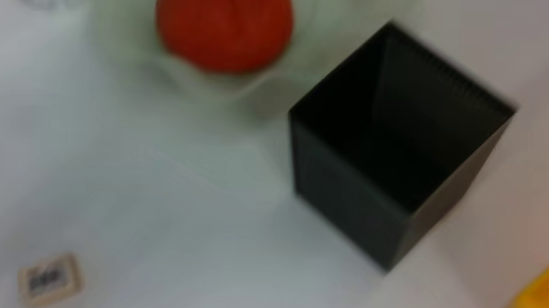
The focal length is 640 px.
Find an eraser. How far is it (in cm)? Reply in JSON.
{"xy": [49, 281], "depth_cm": 37.2}
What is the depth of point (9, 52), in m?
0.462
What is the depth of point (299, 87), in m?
0.422
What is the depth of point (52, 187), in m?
0.410
